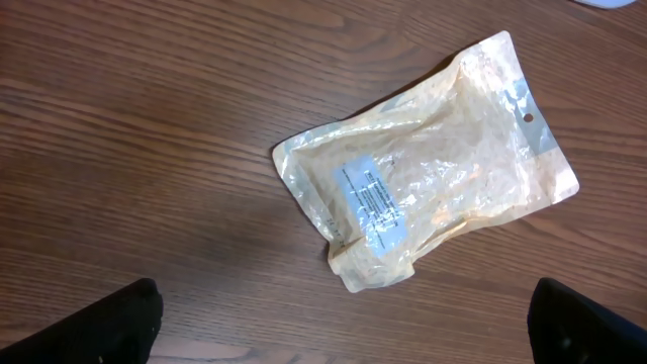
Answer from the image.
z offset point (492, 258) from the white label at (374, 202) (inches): 2.6
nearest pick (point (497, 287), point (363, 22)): point (363, 22)
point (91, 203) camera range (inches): 9.4
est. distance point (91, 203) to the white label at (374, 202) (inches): 8.3
